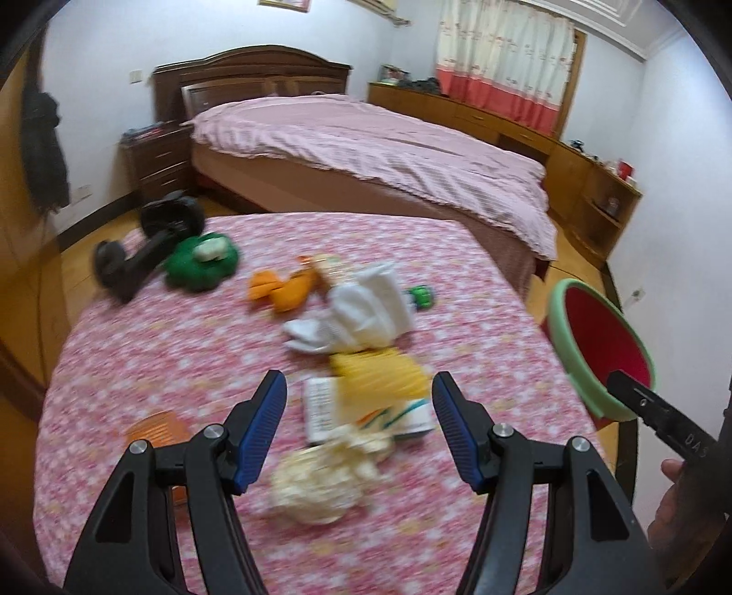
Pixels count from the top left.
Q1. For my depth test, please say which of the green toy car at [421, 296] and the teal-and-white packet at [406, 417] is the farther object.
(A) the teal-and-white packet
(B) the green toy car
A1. B

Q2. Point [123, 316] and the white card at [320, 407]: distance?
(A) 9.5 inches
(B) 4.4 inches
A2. A

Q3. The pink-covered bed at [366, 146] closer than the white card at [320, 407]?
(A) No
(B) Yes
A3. A

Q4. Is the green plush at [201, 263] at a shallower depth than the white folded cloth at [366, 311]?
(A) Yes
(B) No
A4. B

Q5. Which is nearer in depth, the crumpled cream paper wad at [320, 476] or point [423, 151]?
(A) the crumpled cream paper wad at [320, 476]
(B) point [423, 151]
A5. A

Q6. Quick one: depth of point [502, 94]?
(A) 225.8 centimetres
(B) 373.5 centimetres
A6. A

